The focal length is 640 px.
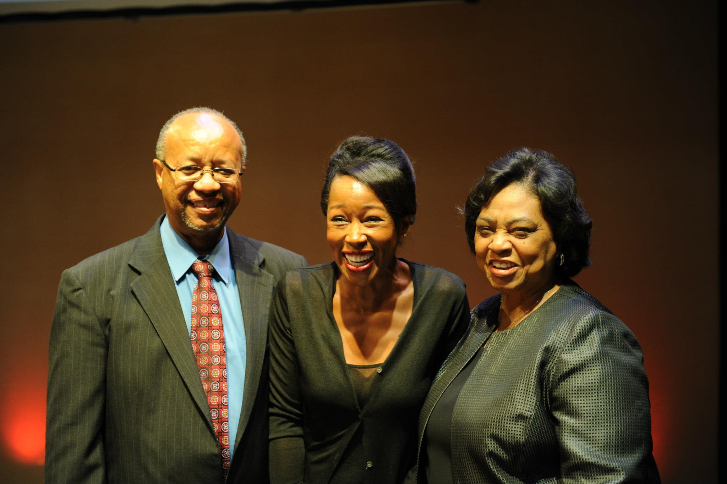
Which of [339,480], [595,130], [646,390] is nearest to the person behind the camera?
[646,390]

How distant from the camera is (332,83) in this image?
4.05 meters

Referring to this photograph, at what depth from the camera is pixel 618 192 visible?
3920 millimetres

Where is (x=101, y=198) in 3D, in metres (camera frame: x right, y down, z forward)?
(-1.74, -0.29, 4.21)

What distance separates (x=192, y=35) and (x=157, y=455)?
2.91m

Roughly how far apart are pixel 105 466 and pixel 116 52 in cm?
290

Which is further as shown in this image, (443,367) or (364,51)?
(364,51)

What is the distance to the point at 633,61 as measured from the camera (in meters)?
3.84

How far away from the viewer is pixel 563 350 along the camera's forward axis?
5.36 feet

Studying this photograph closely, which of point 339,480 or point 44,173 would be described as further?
point 44,173

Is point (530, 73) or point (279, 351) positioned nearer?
point (279, 351)

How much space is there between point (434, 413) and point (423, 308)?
37 centimetres

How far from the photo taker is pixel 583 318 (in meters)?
1.65

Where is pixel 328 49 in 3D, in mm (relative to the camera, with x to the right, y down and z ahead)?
(-219, -1222, 4023)

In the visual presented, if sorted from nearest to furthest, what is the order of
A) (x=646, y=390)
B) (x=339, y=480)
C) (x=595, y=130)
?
(x=646, y=390) < (x=339, y=480) < (x=595, y=130)

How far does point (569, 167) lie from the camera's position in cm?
187

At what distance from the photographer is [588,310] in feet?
5.49

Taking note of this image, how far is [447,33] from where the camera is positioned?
394 centimetres

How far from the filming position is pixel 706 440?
12.8 feet

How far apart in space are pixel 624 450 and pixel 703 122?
2985 mm

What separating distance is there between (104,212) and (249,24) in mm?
1559

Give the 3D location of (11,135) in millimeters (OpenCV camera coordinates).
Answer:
(-2336, -708, 4215)

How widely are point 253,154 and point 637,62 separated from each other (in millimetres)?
2437
